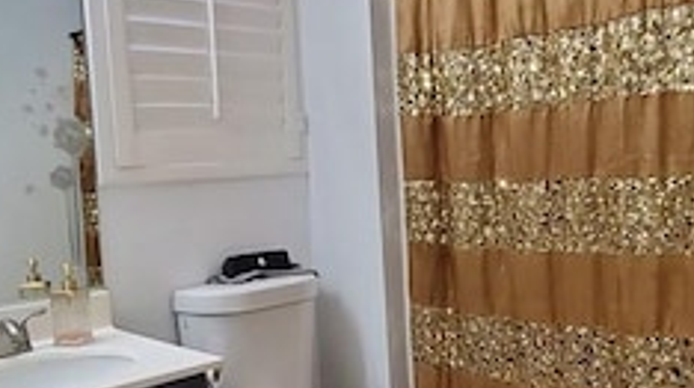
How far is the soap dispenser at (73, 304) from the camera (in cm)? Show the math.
Edges: (67, 263), (75, 345)
True size ≈ 20.9 cm
Apparent size = √((75 − 67)² + (345 − 263)²) = 82 px
Focal length ≈ 730 px
Depth = focal length × true size ÷ apparent size = 730 × 20.9 ÷ 82 = 186.1 cm
